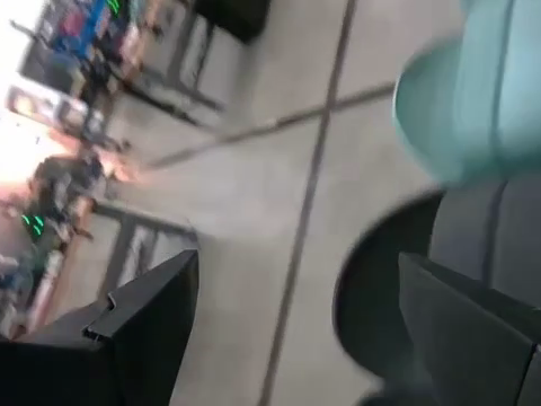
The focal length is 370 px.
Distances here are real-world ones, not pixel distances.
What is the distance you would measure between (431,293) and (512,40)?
0.129 m

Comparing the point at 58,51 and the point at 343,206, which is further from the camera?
the point at 58,51

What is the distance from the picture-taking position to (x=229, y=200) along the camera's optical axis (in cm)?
267.0

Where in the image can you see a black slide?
[540,236]

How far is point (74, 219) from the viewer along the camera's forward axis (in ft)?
7.995

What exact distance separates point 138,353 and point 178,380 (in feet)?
9.134

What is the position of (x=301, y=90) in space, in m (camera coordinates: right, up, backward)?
(0.196, 0.712, -2.326)

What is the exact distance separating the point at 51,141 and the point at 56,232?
1.575 m

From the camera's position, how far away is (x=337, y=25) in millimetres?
2209

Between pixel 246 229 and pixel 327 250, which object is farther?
pixel 246 229

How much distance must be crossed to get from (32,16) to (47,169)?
4.678 ft

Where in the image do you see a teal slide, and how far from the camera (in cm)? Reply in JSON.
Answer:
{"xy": [519, 91], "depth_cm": 14.8}

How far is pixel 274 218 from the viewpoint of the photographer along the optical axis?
2.157 meters

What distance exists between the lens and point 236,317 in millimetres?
2176

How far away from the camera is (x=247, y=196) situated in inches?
97.51

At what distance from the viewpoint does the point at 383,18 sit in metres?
1.884

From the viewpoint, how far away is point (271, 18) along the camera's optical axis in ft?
9.856

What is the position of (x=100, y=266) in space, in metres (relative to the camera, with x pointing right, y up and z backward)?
(-1.252, -0.470, -2.682)

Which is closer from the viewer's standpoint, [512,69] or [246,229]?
[512,69]
